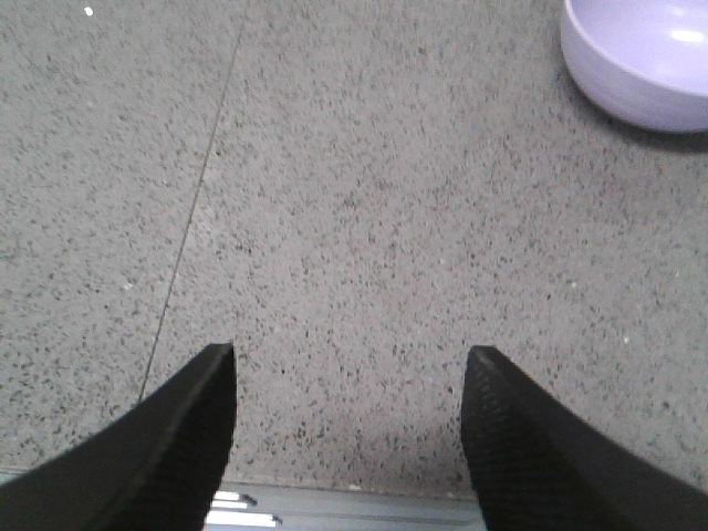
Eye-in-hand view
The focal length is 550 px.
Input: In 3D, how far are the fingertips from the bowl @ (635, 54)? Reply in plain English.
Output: From the fingertips, the distance to the bowl @ (635, 54) comes to 330 millimetres.
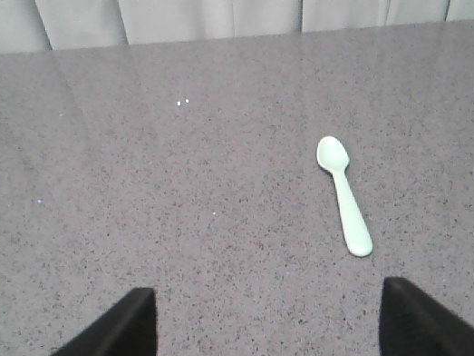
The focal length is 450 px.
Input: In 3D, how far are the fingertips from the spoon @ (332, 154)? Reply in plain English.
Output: From the fingertips, the distance to the spoon @ (332, 154) comes to 368 millimetres.
